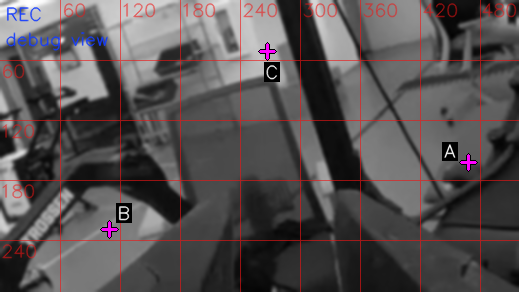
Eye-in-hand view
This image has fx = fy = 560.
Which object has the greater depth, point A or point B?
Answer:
I think point B.
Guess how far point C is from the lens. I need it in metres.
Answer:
About 5.54m.
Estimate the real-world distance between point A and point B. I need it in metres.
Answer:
I get 3.68m.
